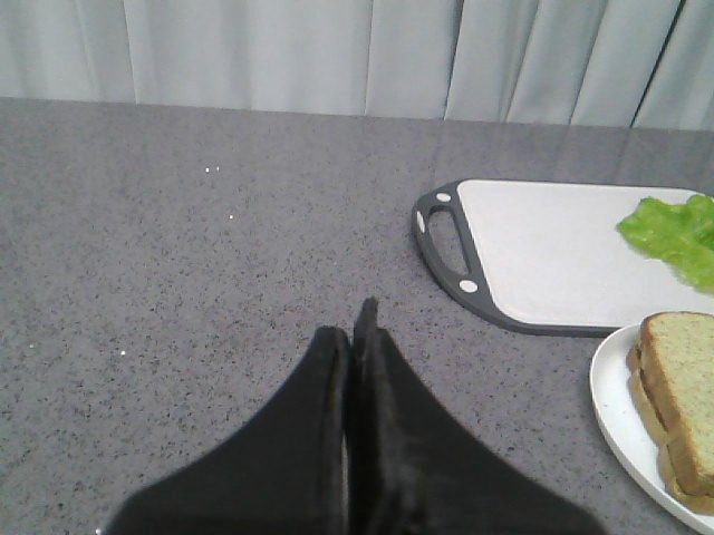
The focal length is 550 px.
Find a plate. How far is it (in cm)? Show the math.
Position in the image: (623, 429)
Endpoints: (605, 339), (673, 514)
Size in the image = sqrt((673 - 605)**2 + (514 - 339)**2) = 188 px
True size ~ 12.7 cm
Depth = focal length * true size / size in the image = 550 * 12.7 / 188 = 37.2 cm
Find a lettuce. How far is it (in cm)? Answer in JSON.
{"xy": [673, 233], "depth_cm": 54.1}
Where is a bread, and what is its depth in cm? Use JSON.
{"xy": [671, 361], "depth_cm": 37.1}
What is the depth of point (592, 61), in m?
0.749
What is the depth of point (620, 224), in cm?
57.1
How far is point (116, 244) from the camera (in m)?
0.504
